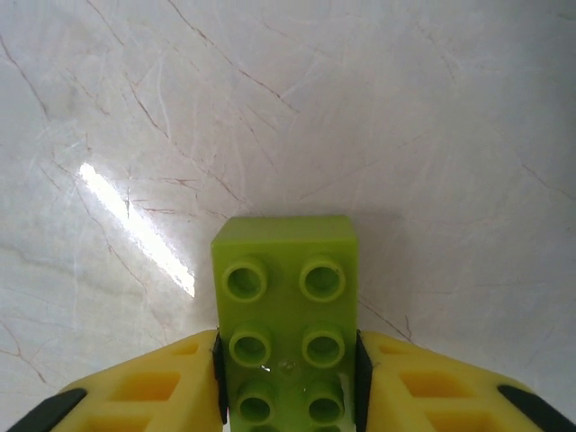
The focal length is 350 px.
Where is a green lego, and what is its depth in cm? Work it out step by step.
Position in the image: (286, 270)
Edges: (220, 324), (355, 324)
Apparent size = 355 - 220 = 135 px
Real size ≈ 3.1 cm
Depth = focal length × real size / apparent size = 350 × 3.1 / 135 = 8.0 cm
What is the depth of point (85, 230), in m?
0.097
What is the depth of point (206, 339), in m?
0.083
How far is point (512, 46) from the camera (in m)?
0.078
